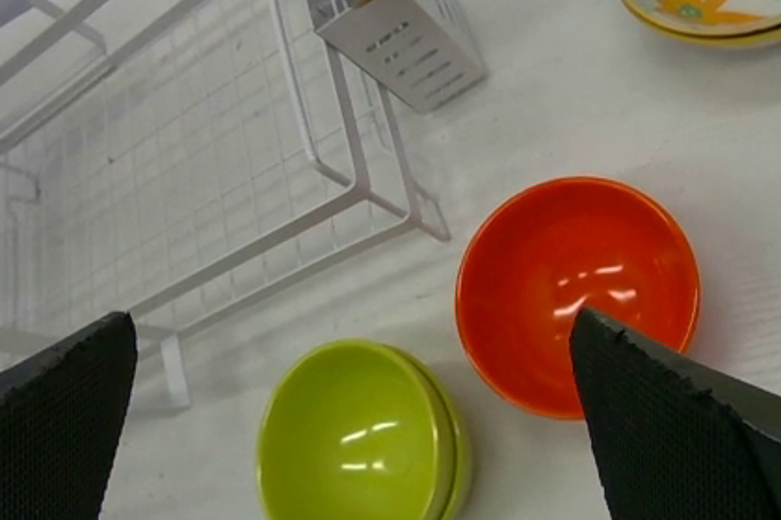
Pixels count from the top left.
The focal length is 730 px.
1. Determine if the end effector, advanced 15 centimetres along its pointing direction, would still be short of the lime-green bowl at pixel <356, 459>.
No
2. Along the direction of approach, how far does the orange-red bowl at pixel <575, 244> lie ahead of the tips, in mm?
138 millimetres in the pointing direction.
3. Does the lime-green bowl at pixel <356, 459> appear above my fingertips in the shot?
No.
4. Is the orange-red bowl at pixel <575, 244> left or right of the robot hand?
Right, that's it.
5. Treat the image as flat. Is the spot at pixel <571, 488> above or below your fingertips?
In the image, the spot at pixel <571, 488> is below the fingertips.
